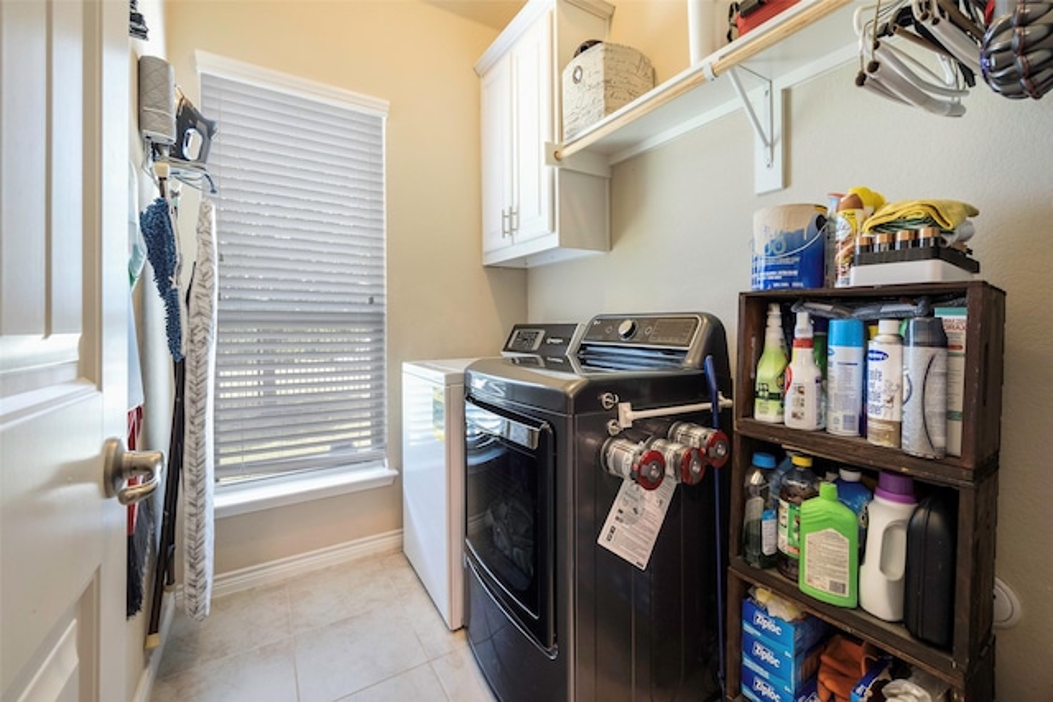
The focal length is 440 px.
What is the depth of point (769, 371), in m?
1.061
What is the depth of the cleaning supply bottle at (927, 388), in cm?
79.1
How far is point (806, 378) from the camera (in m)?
0.979
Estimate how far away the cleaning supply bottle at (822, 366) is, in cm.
103.0
